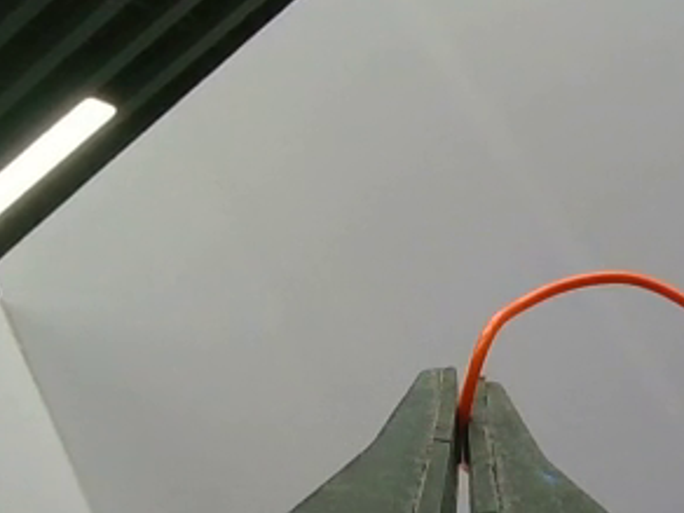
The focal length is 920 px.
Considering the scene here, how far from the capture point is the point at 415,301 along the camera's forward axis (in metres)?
0.56

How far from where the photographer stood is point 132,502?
653 mm

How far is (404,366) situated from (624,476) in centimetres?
14.8

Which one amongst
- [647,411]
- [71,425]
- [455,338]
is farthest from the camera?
[71,425]

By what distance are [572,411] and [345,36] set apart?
0.28 m

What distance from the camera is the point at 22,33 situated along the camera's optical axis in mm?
2121

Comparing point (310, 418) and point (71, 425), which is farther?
point (71, 425)

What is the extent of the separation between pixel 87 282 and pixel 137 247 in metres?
0.05

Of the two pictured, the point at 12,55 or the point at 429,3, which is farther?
the point at 12,55

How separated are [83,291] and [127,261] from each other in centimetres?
4.5

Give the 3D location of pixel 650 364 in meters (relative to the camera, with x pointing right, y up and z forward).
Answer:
(0.170, -0.059, 0.489)

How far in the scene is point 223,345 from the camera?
629mm

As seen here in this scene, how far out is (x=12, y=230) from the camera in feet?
8.64

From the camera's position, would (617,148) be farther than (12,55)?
No

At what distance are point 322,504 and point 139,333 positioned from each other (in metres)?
0.59

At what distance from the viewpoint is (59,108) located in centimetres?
230.1

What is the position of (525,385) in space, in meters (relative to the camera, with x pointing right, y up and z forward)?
(0.107, -0.075, 0.523)

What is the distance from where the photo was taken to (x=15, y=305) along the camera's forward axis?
2.383 feet

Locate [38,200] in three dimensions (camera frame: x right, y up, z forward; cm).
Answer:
(-78.3, 14.5, 253.8)

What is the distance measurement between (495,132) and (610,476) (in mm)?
213

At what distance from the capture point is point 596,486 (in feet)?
1.63

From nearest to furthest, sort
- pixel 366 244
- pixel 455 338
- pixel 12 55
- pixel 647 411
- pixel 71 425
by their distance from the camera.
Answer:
pixel 647 411, pixel 455 338, pixel 366 244, pixel 71 425, pixel 12 55

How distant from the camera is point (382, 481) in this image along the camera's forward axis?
95 millimetres
